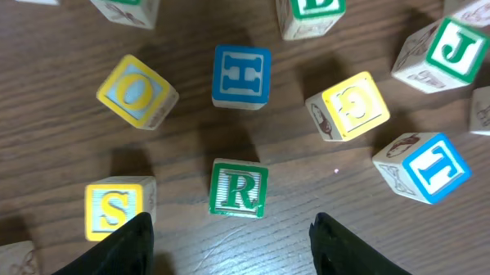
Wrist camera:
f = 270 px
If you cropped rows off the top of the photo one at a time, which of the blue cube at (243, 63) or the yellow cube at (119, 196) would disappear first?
the blue cube

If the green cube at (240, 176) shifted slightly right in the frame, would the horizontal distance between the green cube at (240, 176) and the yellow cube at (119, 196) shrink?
no

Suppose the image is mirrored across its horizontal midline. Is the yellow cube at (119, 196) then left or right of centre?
left

